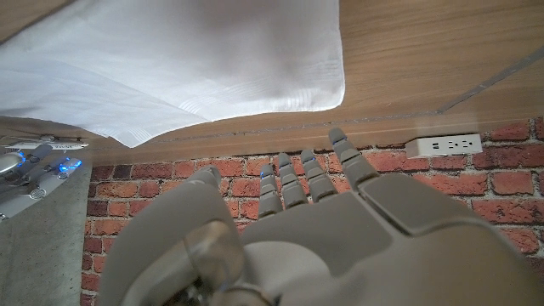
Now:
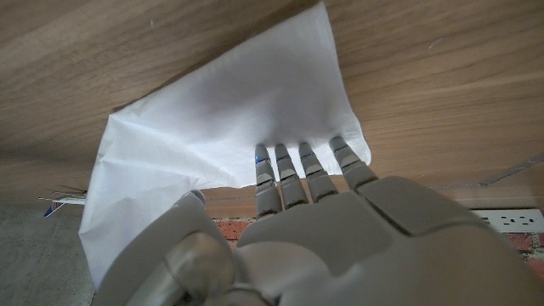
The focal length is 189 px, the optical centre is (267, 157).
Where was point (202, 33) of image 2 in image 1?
out of view
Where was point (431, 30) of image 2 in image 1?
out of view
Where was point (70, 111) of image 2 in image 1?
out of view
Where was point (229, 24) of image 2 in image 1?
out of view
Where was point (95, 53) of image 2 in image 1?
out of view
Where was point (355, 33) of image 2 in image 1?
out of view
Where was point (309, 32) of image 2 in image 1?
out of view
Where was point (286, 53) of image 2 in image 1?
out of view
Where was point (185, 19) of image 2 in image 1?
out of view
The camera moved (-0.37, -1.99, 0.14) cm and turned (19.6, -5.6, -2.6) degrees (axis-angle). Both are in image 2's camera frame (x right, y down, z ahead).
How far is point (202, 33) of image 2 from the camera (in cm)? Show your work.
Match in image 1: out of view, so can't triangulate
Depth ~ 9.1 cm
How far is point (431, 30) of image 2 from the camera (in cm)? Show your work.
Match in image 1: out of view, so can't triangulate
Depth ~ 8.6 cm
